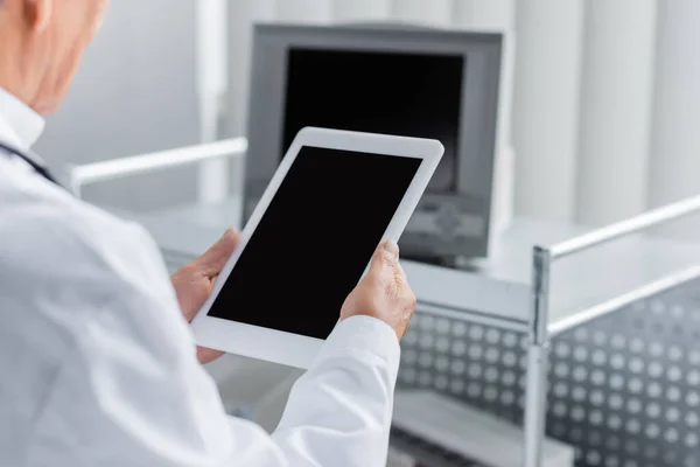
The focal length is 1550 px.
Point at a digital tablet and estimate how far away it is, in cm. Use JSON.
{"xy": [314, 242], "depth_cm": 155.4}
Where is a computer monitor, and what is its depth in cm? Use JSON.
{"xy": [389, 106], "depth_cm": 188.6}
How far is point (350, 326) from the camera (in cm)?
139.3
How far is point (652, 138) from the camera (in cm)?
217.3
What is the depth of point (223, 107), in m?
2.814
